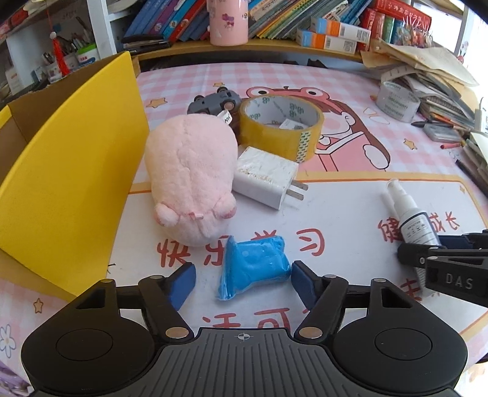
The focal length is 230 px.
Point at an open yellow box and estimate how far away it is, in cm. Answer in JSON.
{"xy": [67, 170], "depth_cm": 11.2}
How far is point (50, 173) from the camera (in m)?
0.096
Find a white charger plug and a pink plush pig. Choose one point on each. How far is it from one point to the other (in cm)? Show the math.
White charger plug: at (265, 177), depth ~ 18.3 cm
Pink plush pig: at (191, 180), depth ~ 13.5 cm
Difference across the image ~ 4.9 cm
Depth difference = 18.3 - 13.5 = 4.8 cm
Straight-line distance = sqrt(difference across the image**2 + depth difference**2) = sqrt(4.9**2 + 4.8**2) = 6.9 cm
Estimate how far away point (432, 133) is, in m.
0.280
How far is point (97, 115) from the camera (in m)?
0.140
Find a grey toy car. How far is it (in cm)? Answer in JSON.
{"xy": [213, 102], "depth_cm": 22.6}
